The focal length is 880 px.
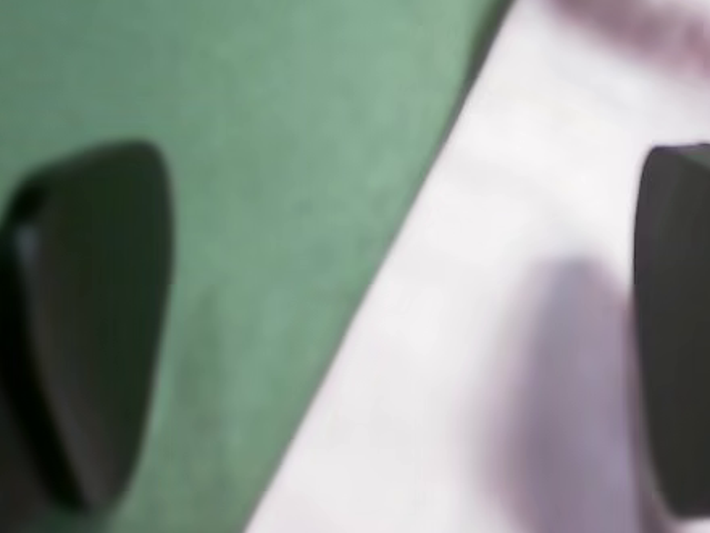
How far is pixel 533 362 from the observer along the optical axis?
5.43 inches

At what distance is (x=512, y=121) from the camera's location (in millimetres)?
143

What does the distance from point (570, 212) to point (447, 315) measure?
2.6cm

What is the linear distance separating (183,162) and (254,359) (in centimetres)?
3.3

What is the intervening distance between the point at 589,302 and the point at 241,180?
59mm

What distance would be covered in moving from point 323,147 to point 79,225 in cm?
6.0

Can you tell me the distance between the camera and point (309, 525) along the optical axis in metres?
0.133

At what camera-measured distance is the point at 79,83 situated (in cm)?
14.2

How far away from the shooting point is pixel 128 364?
0.329 feet

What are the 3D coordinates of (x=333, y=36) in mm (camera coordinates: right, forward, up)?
(-3, 145, 38)

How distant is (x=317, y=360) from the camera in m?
0.137

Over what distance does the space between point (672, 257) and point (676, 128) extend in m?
0.054

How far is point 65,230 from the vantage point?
0.085 m

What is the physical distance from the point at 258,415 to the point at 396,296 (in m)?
0.028

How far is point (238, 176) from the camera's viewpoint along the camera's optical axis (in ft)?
0.462

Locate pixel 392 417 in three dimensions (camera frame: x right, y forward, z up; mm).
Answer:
(6, 136, -23)

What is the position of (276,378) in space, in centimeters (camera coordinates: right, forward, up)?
(-1.2, 13.7, -1.7)

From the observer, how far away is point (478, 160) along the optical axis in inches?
5.60
